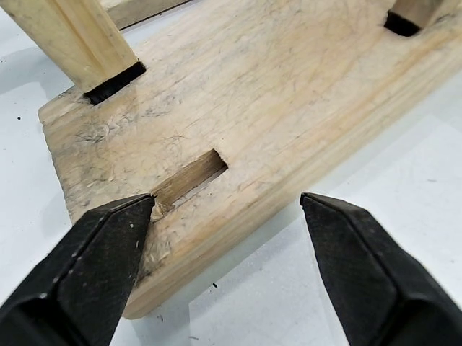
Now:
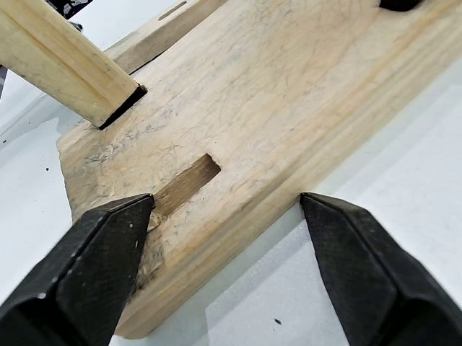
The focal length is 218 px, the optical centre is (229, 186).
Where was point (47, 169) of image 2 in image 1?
[18, 117]
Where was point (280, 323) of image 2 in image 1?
[215, 285]
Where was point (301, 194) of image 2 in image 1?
on the gripper
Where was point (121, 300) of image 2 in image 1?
on the gripper
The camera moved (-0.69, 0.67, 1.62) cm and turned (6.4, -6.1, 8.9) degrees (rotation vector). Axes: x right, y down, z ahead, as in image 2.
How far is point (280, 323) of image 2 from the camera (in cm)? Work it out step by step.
Match in image 1: (215, 285)
Lens distortion: small
Without the rotation = (215, 285) rotated by (-6.4, 6.1, -8.9) degrees = (256, 316)
Shift in x = 256 − 280 = -24 px
Pixels from centre = 256 − 229 = 27 px
Depth = (focal length × move right − pixels from centre × move ahead) / shift = (218 × (-0.69) − 27 × 1.62) / (-24) = (-150.42 − 43.74) / (-24) = -194.16 / (-24) = 8.1 cm
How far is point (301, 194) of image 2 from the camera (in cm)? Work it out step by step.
Match in image 1: it moves with the camera, so can't triangulate
Estimated depth ≈ 9.3 cm
